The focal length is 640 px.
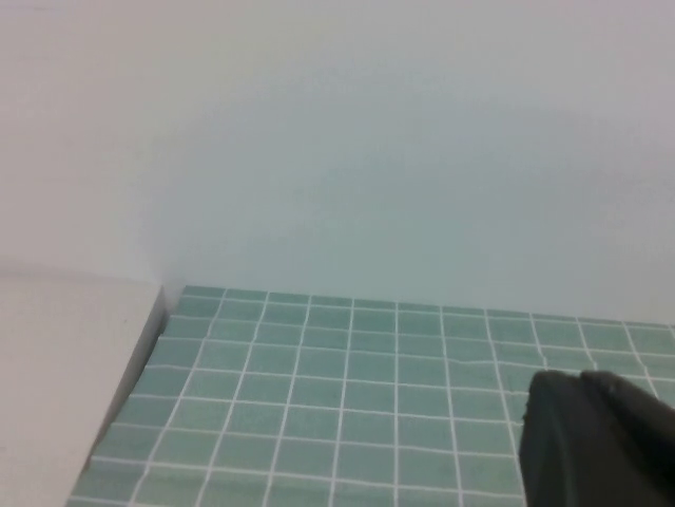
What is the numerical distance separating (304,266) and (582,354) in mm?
303

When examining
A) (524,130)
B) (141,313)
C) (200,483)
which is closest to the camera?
(200,483)

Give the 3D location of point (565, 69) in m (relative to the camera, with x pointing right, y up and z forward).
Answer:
(0.197, 0.166, 0.562)

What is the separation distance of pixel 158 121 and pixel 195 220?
11.2 cm

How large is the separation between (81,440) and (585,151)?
20.12 inches

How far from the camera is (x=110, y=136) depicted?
0.641 metres

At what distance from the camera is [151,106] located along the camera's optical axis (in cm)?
61.9

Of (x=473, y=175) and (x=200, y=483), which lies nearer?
(x=200, y=483)

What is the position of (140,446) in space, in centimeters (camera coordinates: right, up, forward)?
(-16.3, -15.2, 52.9)

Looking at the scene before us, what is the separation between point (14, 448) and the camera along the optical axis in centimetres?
51.9

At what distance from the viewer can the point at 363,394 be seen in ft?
1.922

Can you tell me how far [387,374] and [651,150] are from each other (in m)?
0.321

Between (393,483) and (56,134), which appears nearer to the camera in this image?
(393,483)

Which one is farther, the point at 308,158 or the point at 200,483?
the point at 308,158

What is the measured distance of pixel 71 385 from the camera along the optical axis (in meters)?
0.587

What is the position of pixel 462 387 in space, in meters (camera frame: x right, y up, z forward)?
(0.114, -0.118, 0.598)

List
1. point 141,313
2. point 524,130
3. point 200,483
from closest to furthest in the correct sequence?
point 200,483, point 524,130, point 141,313

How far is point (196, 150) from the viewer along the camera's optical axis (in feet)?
2.104

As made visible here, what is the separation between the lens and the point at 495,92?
0.580 meters

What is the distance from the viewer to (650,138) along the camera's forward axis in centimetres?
59.2

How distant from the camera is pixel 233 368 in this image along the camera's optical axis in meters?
0.616

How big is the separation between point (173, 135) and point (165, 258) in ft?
0.498

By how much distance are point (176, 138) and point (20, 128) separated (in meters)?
0.157
